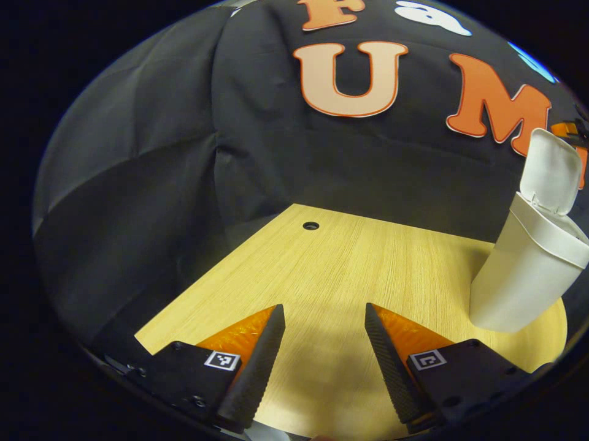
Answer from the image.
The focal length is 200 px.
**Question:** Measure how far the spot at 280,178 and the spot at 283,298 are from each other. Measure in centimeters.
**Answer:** Roughly 45.1 cm.

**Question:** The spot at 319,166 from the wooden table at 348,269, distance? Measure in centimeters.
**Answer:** Roughly 36.7 cm.

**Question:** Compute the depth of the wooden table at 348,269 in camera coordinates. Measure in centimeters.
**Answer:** Roughly 46.5 cm.

